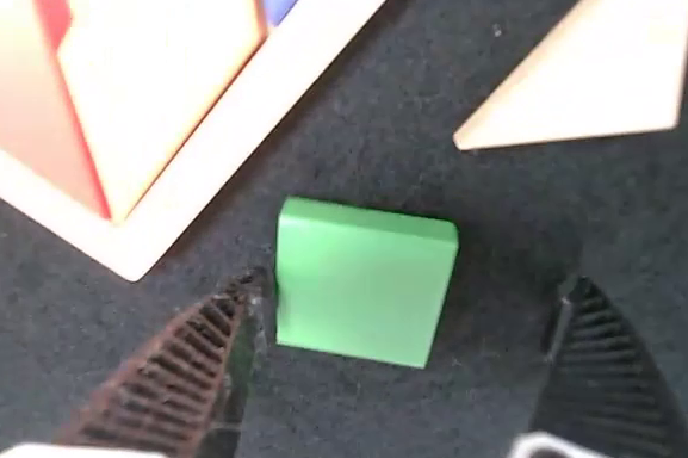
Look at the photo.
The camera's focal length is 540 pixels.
**Question:** Direction check: does moving the green square to the pale unpainted triangle mean going left or right in the image?
**Answer:** Right.

**Question:** Is the green square thinner than 7 centimeters in width? Return a boolean.
**Answer:** True

**Question:** Which way, up or down in the image, would the green square have to slide to end up at the pale unpainted triangle?
**Answer:** Up.

